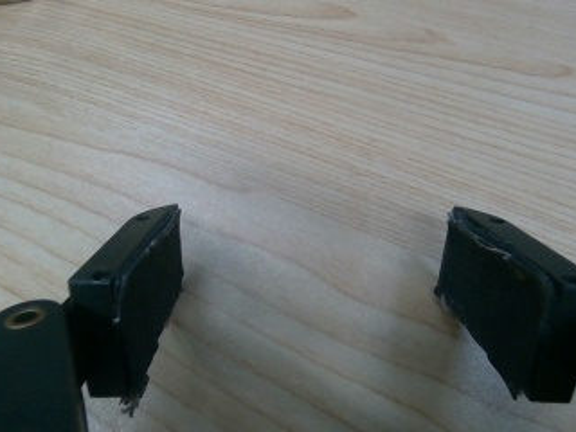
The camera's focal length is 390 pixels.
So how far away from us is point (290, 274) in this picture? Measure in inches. Approximately 4.3 inches.
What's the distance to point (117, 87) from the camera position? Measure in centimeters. Approximately 13.9 centimeters.
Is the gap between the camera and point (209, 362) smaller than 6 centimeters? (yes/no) No.
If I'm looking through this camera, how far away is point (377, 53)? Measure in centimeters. Approximately 15.1 centimeters.
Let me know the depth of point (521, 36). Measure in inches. Approximately 6.2 inches.
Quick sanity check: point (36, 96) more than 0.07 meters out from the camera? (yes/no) Yes.
